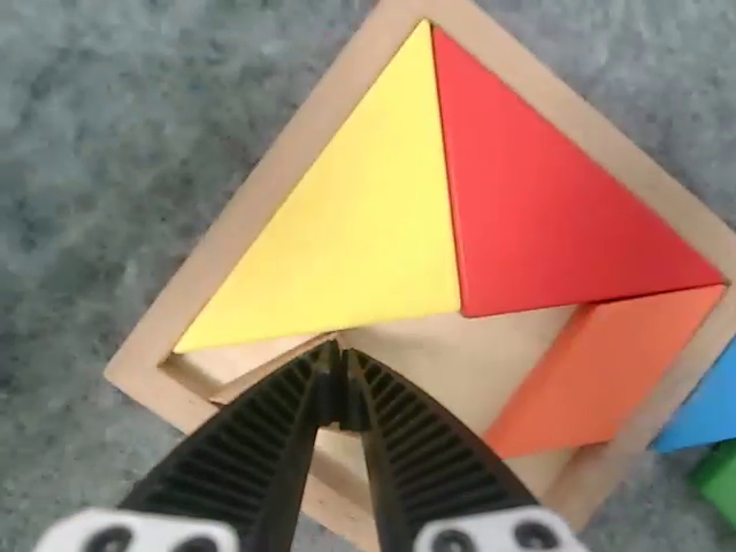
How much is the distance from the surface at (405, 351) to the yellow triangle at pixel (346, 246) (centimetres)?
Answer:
3.2 centimetres
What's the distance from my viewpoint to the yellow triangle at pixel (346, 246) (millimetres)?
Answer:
121 millimetres
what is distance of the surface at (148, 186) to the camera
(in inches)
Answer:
4.9 inches
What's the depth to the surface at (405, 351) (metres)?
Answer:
0.132 metres
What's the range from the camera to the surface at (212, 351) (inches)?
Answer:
5.0 inches
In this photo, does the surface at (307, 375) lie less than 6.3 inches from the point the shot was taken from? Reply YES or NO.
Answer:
YES
